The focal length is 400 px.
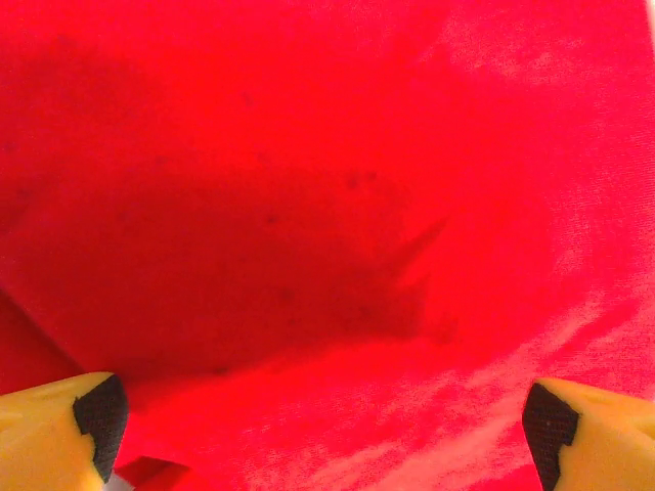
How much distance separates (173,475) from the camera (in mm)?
112

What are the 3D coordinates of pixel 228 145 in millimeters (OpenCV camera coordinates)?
(-21, -23, 90)

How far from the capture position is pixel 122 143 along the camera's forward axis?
0.085m

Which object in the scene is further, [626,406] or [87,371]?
[87,371]

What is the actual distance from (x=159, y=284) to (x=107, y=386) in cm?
2.4

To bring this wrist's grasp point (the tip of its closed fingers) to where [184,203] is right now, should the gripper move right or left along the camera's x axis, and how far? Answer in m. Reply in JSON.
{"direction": "left", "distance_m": 0.031}

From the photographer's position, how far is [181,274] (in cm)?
9.5

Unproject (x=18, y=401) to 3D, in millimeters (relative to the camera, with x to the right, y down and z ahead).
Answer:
(-57, 29, 75)

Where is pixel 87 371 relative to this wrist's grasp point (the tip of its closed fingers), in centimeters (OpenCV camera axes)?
(-5.7, -0.5, 0.2)

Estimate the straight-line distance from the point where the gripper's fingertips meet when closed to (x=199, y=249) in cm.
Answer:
4.5

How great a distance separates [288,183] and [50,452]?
0.070 meters

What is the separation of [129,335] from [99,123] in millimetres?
48

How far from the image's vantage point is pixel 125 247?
9.0 cm

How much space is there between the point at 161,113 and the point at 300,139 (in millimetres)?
31

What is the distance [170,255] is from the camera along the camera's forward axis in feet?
0.305

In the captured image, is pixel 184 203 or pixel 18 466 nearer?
pixel 18 466

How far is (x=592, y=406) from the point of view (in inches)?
2.94

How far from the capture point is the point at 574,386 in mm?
84

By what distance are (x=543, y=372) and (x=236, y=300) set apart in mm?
101

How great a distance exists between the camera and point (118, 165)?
0.086m

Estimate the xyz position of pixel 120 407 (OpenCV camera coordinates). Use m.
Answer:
(-0.047, 0.037, 0.093)

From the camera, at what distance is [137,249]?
9.1 centimetres

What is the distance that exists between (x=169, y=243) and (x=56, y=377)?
0.042 m
